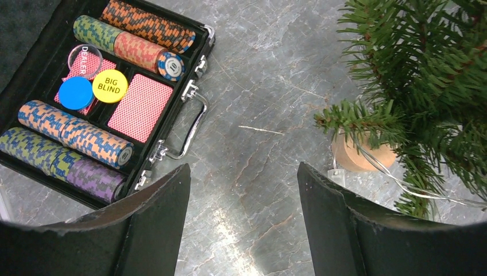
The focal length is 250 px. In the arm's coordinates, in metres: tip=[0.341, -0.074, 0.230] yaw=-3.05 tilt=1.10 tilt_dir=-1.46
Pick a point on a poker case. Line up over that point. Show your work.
Poker case: at (34, 83)
Where the gripper would land: (250, 184)
Offset right in the picture: about -0.307 m
Offset up in the picture: about 0.143 m
Picture right, in the arm's axes = (cos(yaw), sin(yaw)) = (cos(-3.05), sin(-3.05)) = (-0.996, -0.091)
Picture up, in the arm's axes = (-sin(yaw), cos(yaw)) = (0.091, -0.996)
Move = offset right * picture right + offset up * picture up = -0.307 * (-0.996, -0.091) + 0.143 * (0.091, -0.996) = (0.319, -0.114) m
Target = tip + move = (0.341, -0.074) + (0.319, -0.114) = (0.660, -0.188) m
Distance to move = sqrt(0.319^2 + (-0.114)^2) = 0.339 m
Lined up to begin with (within 0.02 m)? 0.339 >= 0.02, so no
